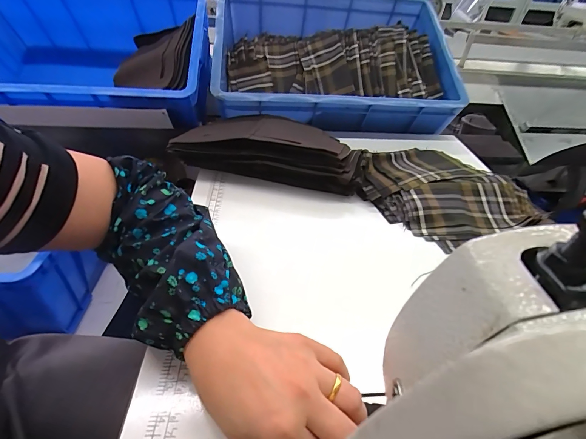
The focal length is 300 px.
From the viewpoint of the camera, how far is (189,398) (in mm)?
249

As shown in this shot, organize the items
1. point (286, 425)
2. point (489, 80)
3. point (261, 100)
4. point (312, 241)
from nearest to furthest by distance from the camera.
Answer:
point (286, 425) → point (312, 241) → point (261, 100) → point (489, 80)

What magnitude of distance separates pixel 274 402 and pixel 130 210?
8.95 inches

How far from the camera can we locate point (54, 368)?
368 mm

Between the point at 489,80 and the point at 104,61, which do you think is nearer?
the point at 104,61

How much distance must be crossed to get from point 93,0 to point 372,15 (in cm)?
66.3

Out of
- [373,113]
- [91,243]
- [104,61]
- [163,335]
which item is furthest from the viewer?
[104,61]

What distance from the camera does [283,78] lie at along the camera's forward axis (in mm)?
671

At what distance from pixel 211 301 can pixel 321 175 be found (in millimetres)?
268

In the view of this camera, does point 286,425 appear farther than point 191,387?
No

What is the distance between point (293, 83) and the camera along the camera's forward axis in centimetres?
66.4

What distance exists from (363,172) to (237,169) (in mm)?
199

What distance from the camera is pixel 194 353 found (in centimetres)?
22.7

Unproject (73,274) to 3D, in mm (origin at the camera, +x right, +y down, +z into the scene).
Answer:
(-453, 114, 618)

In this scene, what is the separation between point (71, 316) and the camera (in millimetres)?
619

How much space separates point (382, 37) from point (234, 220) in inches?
22.25

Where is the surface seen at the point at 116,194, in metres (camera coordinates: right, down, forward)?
(-0.182, -0.026, 0.309)

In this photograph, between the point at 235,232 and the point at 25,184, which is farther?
the point at 235,232

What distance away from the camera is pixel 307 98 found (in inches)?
23.24

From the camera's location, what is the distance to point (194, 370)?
0.729 feet

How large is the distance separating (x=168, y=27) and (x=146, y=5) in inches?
2.31

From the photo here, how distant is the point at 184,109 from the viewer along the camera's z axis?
0.574 metres

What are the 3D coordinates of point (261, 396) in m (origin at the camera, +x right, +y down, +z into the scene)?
(-0.021, 0.117, 0.198)
